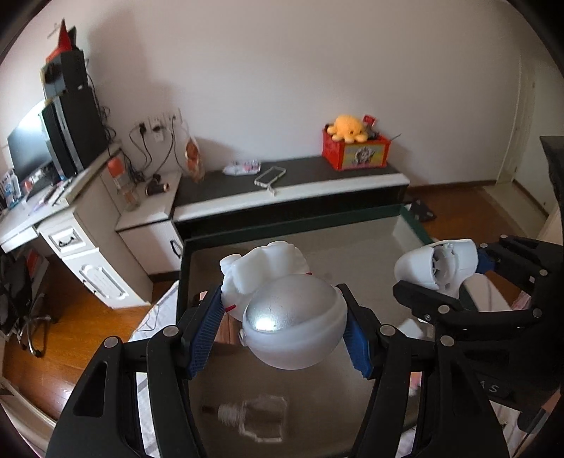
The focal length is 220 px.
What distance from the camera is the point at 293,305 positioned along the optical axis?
7.8cm

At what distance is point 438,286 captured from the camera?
106 millimetres

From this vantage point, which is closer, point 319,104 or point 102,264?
point 102,264

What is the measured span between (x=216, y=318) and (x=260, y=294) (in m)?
0.027

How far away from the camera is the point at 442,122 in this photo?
113.0 cm

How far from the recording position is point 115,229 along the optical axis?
31.12 inches

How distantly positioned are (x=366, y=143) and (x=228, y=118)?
2.294ft

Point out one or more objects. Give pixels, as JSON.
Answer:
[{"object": "clear bottle", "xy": [252, 415]}, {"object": "glass counter", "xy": [359, 246]}]

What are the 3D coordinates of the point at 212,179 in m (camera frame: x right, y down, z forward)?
(-0.328, -0.267, 1.048)

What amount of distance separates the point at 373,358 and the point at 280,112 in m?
1.127

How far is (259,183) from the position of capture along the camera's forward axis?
0.976m

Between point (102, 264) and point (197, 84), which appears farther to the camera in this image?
point (197, 84)

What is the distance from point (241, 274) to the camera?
9.9 centimetres

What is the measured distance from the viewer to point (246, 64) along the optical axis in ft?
2.571

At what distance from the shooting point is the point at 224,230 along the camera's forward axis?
945mm

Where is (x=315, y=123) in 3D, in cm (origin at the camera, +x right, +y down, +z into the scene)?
(21.0, -58.5, 105.8)

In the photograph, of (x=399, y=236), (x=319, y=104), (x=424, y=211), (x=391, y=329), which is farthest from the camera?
(x=424, y=211)

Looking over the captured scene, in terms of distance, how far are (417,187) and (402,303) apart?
1.832 m
